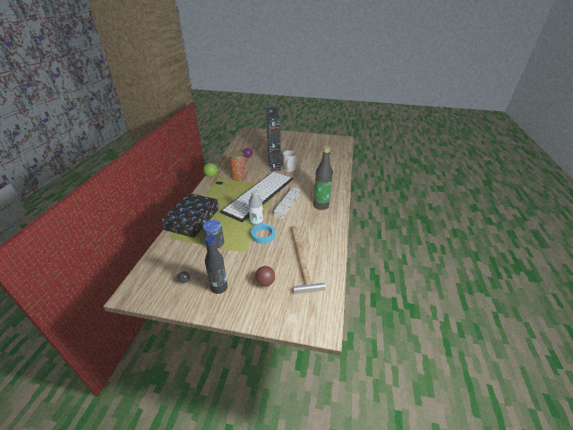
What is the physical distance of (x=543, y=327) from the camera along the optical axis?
1.936 m

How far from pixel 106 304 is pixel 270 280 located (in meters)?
0.550

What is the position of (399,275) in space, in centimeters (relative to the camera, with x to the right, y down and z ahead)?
(82.5, 44.0, 225.7)

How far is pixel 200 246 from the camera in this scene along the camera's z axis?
4.114ft

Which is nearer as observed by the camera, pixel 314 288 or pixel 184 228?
pixel 314 288

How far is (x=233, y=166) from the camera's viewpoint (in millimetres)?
1598

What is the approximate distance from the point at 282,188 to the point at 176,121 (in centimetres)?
93.1

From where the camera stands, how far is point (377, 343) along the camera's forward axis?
183.9 centimetres

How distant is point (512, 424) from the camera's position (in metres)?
1.516

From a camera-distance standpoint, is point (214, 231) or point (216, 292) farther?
point (214, 231)

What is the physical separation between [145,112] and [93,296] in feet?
4.421

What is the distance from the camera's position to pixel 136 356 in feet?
5.770

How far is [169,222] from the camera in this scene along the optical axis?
128.5cm

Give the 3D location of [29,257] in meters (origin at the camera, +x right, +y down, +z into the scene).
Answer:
(-0.936, 0.155, 1.127)

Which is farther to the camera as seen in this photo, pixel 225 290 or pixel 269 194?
pixel 269 194

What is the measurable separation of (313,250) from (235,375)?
36.78 inches

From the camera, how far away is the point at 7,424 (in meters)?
1.492
